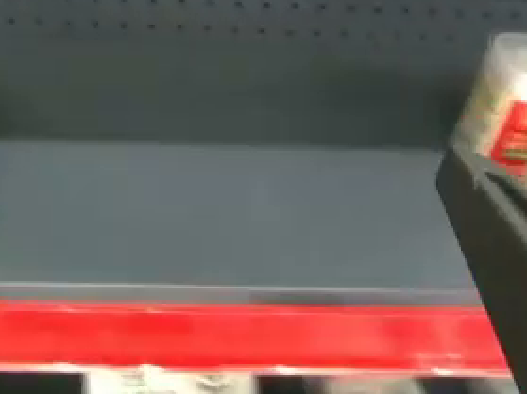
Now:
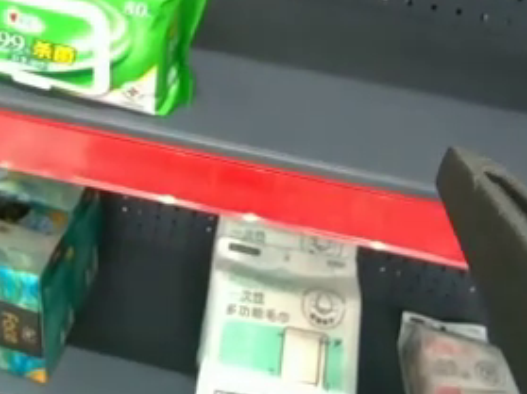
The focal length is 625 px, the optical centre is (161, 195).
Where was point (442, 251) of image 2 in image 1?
[306, 360]
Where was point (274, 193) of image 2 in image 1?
[87, 333]
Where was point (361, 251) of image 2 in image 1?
hidden
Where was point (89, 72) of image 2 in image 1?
out of view
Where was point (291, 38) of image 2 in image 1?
[101, 100]
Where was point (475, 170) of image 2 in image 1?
on the gripper
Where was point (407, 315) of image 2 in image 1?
hidden
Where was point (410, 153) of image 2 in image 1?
[244, 238]
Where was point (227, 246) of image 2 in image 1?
hidden
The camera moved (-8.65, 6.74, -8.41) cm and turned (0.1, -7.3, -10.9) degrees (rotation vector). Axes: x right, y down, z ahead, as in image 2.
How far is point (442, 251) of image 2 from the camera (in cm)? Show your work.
In image 1: (306, 360)
Lens distortion: small
With the camera's turn undone = (306, 360) rotated by (-0.1, 7.3, 10.9) degrees = (357, 400)
Parallax in y = 400 − 251 = 149 px
Pixels from centre = 400 − 195 = 205 px
Depth = (focal length × move down − pixels from centre × move ahead) / parallax = (625 × 6.74 − 205 × (-8.41)) / 149 = (4212.5 − (-1724.05)) / 149 = 5936.55 / 149 = 39.8 cm
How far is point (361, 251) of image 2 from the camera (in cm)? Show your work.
In image 1: hidden, so can't triangulate
Depth ≈ 79.9 cm
